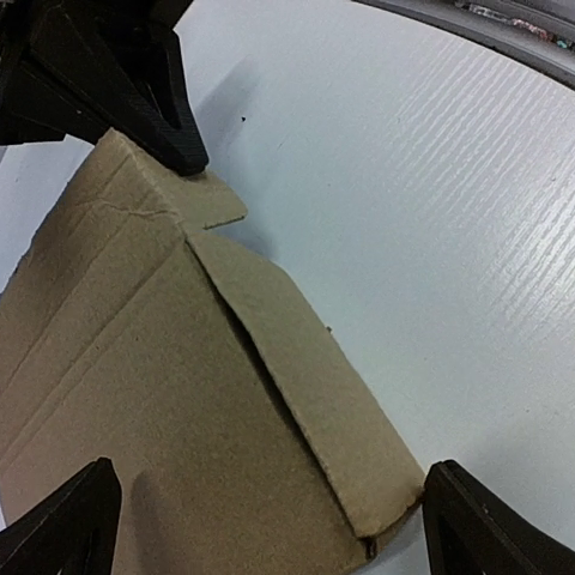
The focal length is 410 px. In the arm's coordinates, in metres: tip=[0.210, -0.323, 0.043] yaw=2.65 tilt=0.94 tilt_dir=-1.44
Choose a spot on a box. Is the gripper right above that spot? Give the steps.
Box: pixel (146, 344)
Where the gripper would land: (271, 491)
Error right in the image ≈ -0.031 m
Error up in the image ≈ 0.038 m
Image right, in the arm's axes = (cos(yaw), sin(yaw)) = (cos(2.65), sin(2.65)) = (-0.882, 0.472)
Image up, in the arm's axes = (-sin(yaw), cos(yaw)) = (-0.472, -0.882)
Move = error right × image right + error up × image up = -0.031 × (-0.882, 0.472) + 0.038 × (-0.472, -0.882) = (0.009, -0.048) m
New position = tip + move = (0.210, -0.323) + (0.009, -0.048) = (0.219, -0.371) m
Length of the move = √(0.009² + (-0.048)²) = 0.049 m
Lined up (within 0.02 m)? 0.049 ≥ 0.02, so no
